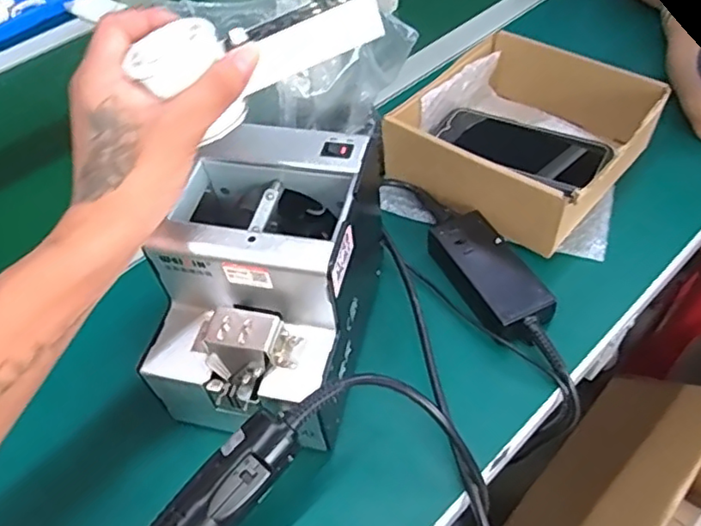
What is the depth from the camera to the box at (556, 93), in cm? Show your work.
Edge pixels: (433, 80), (619, 178)
Physical span across the view ~ 20.1 cm
Apparent span = sqrt((619 - 433)**2 + (178 - 80)**2) = 210 px
Focal length ~ 600 px
Distance = focal length * physical span / apparent span = 600 * 20.1 / 210 = 57.4 cm
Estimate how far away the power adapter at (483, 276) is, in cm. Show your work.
Edge pixels: (430, 228), (529, 339)
Physical span across the view ~ 12.1 cm
Apparent span = sqrt((529 - 430)**2 + (339 - 228)**2) = 149 px
Distance = focal length * physical span / apparent span = 600 * 12.1 / 149 = 48.7 cm
